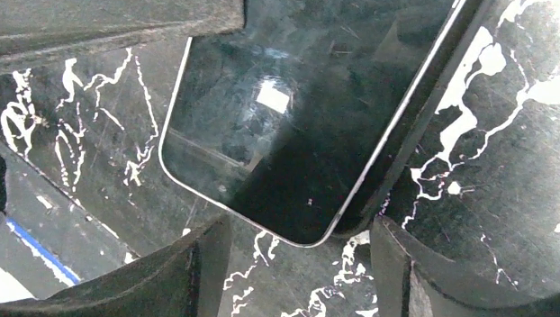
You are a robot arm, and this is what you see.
Query: Going by depth from the camera, is the spot at pixel x=302, y=67 the nearer one relative to the spot at pixel x=167, y=266?
(1) Yes
(2) No
Result: (2)
Query: What is the depth value of the spot at pixel x=121, y=36?
(1) 2.2 inches
(2) 4.3 inches
(3) 1.1 inches
(4) 0.6 inches
Result: (2)
Query: Give me the range from the camera to the spot at pixel x=161, y=308.
(1) 1.6 inches
(2) 3.3 inches
Result: (2)
Query: Could you estimate how much farther the spot at pixel x=35, y=201 is from the camera than the spot at pixel x=284, y=174?
(1) 3.8 inches
(2) 8.4 inches
(3) 12.6 inches
(4) 5.7 inches
Result: (4)
Query: From where this photo was taken, how far away is the spot at pixel x=104, y=167?
(1) 3.8 inches
(2) 8.8 inches
(3) 13.3 inches
(4) 5.8 inches
Result: (2)
Query: What's the straight distance from the spot at pixel x=167, y=266 over to the spot at pixel x=121, y=36?
(1) 1.3 inches
(2) 2.4 inches
(3) 4.5 inches
Result: (2)
